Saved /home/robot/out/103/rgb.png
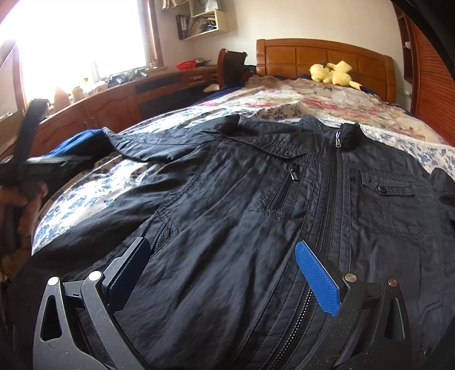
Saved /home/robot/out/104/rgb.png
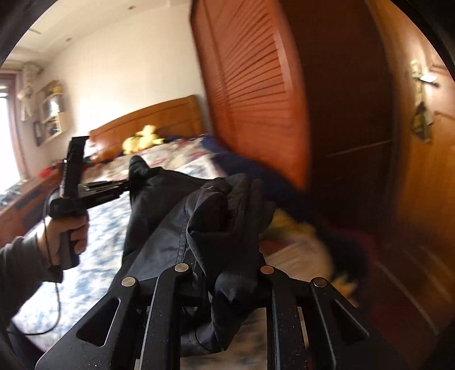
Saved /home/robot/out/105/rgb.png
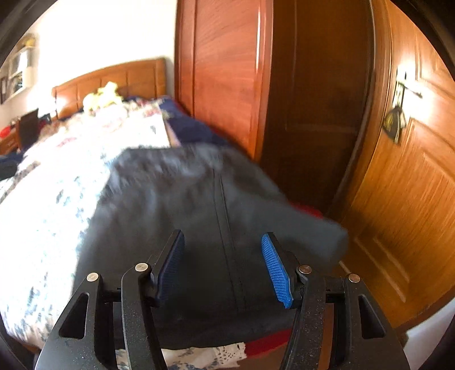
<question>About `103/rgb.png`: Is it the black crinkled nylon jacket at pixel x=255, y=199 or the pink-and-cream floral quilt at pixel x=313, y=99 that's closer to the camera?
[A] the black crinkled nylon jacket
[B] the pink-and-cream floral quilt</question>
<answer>A</answer>
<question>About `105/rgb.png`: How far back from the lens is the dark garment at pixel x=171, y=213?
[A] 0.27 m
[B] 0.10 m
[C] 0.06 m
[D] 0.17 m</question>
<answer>D</answer>
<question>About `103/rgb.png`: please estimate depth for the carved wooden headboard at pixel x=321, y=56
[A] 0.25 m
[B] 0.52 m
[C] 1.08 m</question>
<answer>C</answer>
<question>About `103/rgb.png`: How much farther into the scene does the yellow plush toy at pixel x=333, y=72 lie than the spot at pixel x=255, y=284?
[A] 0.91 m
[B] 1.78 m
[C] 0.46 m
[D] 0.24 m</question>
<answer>A</answer>
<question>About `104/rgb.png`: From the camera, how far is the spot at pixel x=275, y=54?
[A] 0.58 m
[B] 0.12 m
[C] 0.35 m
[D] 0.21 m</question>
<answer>C</answer>
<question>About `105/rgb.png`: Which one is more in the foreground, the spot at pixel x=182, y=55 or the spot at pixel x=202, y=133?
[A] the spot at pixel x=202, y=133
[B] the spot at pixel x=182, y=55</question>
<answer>A</answer>
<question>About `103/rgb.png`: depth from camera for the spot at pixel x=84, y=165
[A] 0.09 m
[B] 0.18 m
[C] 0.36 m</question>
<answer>C</answer>
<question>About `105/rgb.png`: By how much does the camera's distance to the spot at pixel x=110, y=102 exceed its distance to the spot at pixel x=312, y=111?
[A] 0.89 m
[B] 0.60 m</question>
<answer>A</answer>
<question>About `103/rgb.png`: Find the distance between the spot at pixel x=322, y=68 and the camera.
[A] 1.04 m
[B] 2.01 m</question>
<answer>A</answer>
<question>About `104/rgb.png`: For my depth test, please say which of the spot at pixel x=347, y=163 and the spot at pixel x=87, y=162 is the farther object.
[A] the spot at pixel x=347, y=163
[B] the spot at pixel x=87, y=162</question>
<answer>B</answer>
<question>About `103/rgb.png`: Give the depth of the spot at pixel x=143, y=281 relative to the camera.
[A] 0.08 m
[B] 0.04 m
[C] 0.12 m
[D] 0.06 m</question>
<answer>C</answer>
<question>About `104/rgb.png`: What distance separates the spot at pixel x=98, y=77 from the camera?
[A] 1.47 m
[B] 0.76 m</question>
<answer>A</answer>
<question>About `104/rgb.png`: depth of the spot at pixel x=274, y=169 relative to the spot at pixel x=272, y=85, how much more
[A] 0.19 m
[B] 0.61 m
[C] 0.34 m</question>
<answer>A</answer>
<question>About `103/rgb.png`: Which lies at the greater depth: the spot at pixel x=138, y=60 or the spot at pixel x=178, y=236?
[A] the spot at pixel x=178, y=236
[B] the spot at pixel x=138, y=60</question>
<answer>B</answer>
